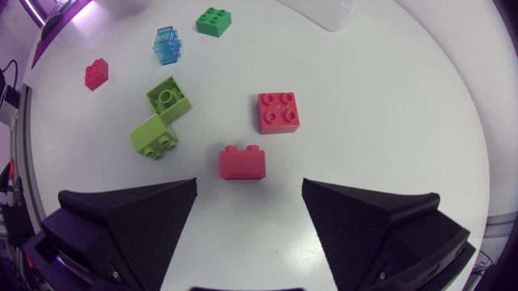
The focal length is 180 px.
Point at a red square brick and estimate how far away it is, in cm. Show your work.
Location: (278, 112)
Edges: (257, 114), (297, 111)
Span in pixels = sqrt((297 - 257)**2 + (114 - 111)**2) = 40 px
Actual span ~ 3.4 cm
Depth = focal length * actual span / span in pixels = 180 * 3.4 / 40 = 15.3 cm
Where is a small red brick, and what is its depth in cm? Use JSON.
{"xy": [242, 162], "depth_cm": 12.7}
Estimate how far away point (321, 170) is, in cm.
15.7
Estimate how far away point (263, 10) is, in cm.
21.4
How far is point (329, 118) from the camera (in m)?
0.171
